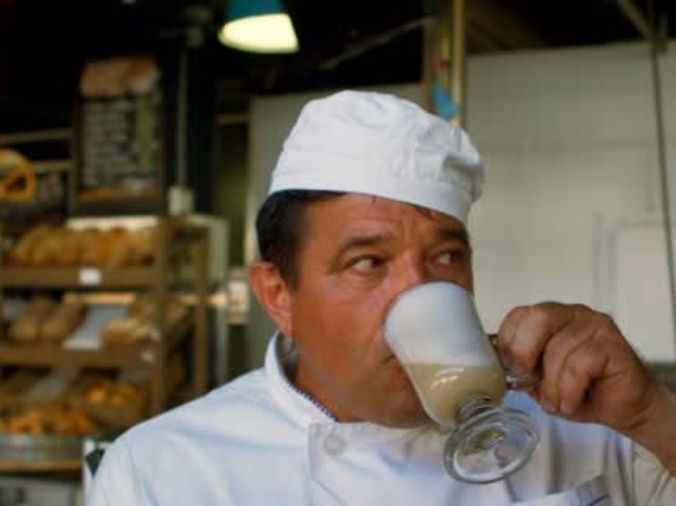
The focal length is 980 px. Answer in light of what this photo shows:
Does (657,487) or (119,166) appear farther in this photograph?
(119,166)

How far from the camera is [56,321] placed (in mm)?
4611

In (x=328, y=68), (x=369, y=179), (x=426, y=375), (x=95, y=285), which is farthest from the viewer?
(x=328, y=68)

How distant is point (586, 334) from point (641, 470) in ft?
1.28

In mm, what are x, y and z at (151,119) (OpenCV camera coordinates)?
(-959, -687, 5059)

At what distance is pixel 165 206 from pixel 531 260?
6.15 feet

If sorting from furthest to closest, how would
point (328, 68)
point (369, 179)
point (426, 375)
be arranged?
1. point (328, 68)
2. point (369, 179)
3. point (426, 375)

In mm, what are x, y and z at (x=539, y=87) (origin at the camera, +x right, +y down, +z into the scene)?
(1032, -850, 5005)

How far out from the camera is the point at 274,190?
1.44 m

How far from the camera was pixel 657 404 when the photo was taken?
117 cm

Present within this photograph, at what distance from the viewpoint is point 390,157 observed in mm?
1295

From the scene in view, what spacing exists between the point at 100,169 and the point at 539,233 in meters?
2.30

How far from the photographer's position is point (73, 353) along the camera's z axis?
4.46 metres

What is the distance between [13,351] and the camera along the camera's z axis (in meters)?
4.56

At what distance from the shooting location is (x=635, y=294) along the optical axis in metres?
4.79

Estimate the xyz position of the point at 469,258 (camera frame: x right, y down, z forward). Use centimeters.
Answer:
(18, 1, 136)

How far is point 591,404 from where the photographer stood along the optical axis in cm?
117

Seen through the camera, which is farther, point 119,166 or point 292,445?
point 119,166

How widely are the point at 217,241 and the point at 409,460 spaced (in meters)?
3.79

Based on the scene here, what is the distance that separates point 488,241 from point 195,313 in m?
1.56

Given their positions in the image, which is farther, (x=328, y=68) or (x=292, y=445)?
(x=328, y=68)

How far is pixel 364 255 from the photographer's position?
4.21 feet

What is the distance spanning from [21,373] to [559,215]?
276cm
